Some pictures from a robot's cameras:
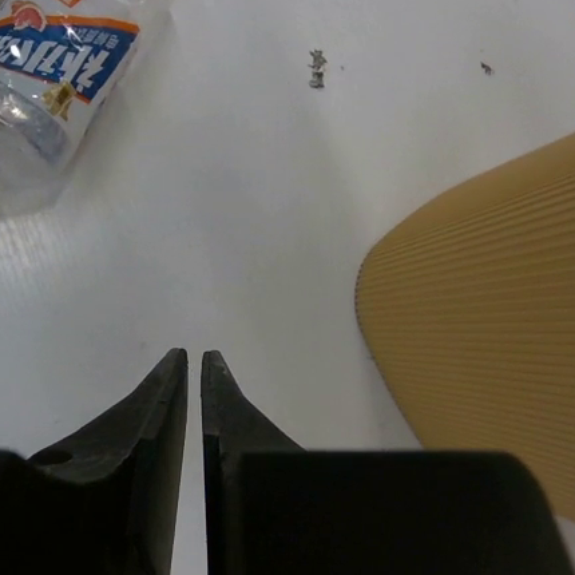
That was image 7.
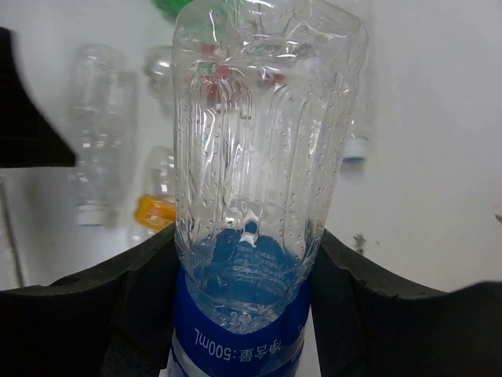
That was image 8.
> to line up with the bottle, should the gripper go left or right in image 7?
left
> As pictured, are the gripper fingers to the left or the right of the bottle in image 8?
right
